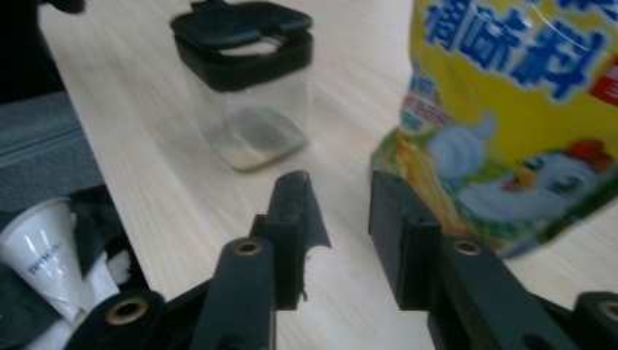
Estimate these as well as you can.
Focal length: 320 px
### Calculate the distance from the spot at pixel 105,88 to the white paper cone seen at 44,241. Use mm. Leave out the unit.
147

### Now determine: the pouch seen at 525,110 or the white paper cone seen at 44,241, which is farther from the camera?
white paper cone

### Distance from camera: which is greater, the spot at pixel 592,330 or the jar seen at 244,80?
jar seen at 244,80

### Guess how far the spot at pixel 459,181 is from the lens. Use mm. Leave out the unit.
142

